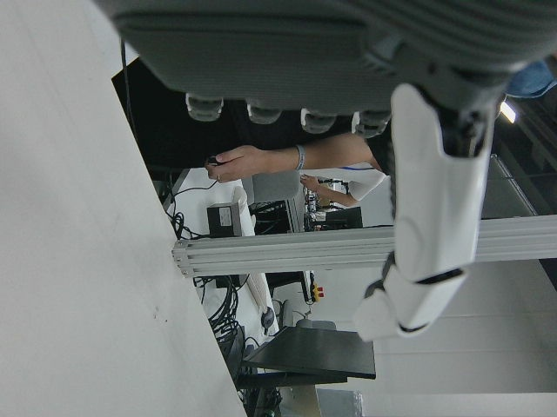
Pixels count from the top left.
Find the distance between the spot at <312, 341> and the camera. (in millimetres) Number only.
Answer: 1256
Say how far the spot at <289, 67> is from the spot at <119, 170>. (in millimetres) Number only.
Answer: 508
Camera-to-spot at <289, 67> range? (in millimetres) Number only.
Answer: 87
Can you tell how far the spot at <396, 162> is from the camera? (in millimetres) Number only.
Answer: 97
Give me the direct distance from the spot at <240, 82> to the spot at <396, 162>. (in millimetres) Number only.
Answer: 42
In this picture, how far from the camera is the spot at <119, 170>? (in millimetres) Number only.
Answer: 546
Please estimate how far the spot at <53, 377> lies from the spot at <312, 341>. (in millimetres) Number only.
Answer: 946
